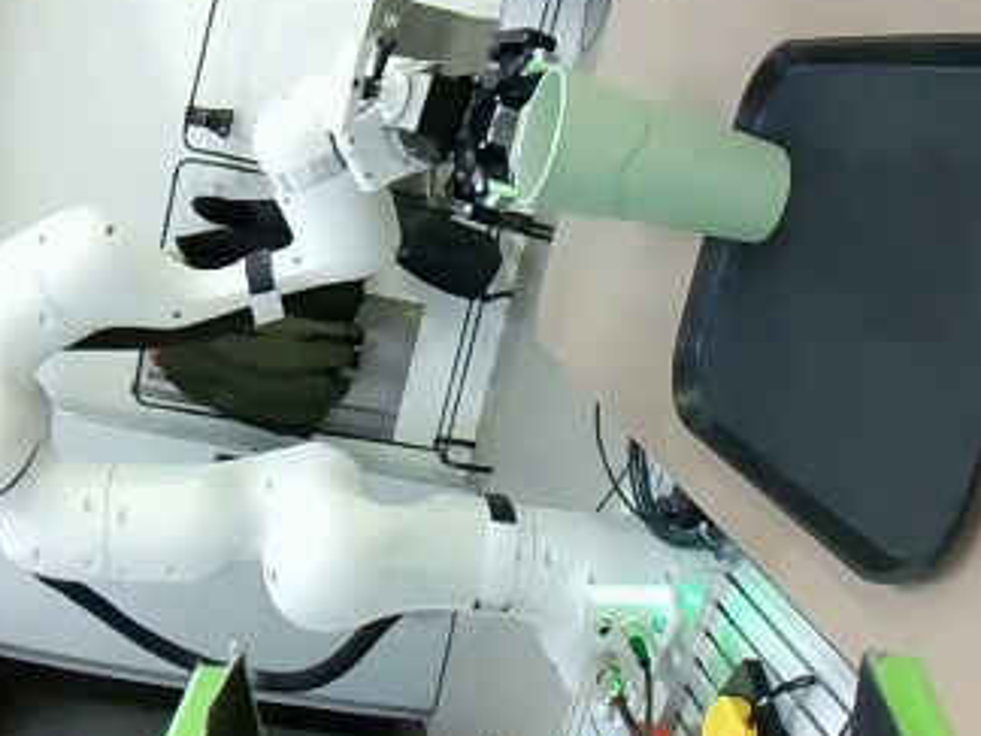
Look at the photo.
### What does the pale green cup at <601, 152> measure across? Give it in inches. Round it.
~3 inches

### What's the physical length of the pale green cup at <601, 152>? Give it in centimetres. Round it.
~17 centimetres

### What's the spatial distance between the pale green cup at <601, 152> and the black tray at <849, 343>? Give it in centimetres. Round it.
~18 centimetres

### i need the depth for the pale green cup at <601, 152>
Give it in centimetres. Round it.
~62 centimetres

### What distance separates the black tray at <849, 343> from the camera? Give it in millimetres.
~577 millimetres

